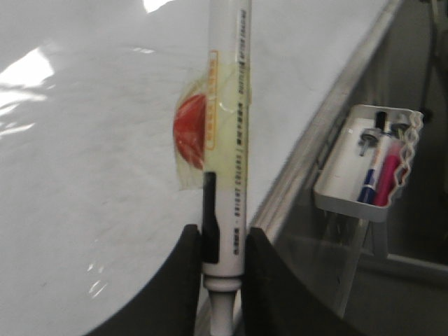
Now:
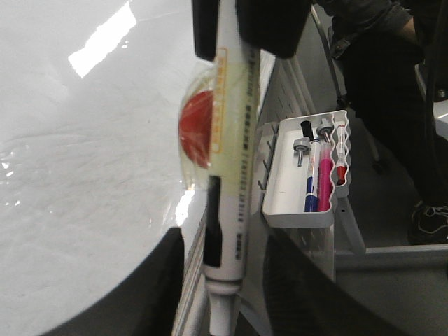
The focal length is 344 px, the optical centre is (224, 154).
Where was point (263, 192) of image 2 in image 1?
[319, 171]
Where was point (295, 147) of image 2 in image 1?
[363, 135]
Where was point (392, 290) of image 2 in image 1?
[401, 303]
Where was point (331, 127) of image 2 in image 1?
[407, 124]
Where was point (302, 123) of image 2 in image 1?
[377, 113]
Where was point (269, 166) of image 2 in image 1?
[330, 147]
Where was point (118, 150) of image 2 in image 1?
hidden
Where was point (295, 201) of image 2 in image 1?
[349, 188]
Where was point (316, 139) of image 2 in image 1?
[386, 133]
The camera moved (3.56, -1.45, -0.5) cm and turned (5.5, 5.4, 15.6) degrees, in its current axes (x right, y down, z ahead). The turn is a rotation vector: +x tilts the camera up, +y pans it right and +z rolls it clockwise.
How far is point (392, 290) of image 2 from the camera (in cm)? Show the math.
Same point in image 1: (401, 303)
Lens distortion: small
Without the rotation = (401, 303) rotated by (-5.5, -5.4, -15.6) degrees = (405, 286)
Shift in x = 405 - 392 = 13 px
Pixels from centre = 405 - 224 = 181 px
Depth = (focal length · move right - pixels from centre · move ahead) / shift = (344 · 3.56 - 181 · (-0.5)) / 13 = (1224.64 - (-90.5)) / 13 = 1315.14 / 13 = 101.2 cm
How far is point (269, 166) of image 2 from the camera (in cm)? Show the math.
Same point in image 1: (330, 147)
Lens distortion: small
Without the rotation = (330, 147) rotated by (-5.5, -5.4, -15.6) degrees = (294, 156)
Shift in x = 294 - 269 = 25 px
Pixels from centre = 294 - 224 = 70 px
Depth = (focal length · move right - pixels from centre · move ahead) / shift = (344 · 3.56 - 70 · (-0.5)) / 25 = (1224.64 - (-35)) / 25 = 1259.64 / 25 = 50.4 cm
